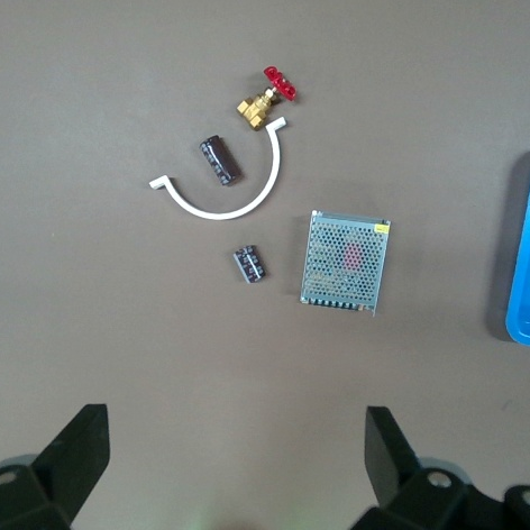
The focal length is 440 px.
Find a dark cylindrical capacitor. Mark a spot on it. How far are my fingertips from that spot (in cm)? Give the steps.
Where the fingertips would meet: at (236, 429), depth ≈ 16.4 cm
Dark cylindrical capacitor: at (213, 148), depth ≈ 56.5 cm
Ahead = object depth - fingertip depth = 56.5 - 16.4 = 40.1 cm
Right of the fingertips ≈ -5.5 cm
Down from the fingertips ≈ -21.4 cm
Total distance = sqrt(ahead^2 + right^2 + down^2) = sqrt(40.1^2 + (-5.5)^2 + (-21.4)^2) = 45.8 cm
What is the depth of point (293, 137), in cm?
58.4
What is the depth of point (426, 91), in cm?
56.5
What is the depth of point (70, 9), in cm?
56.8
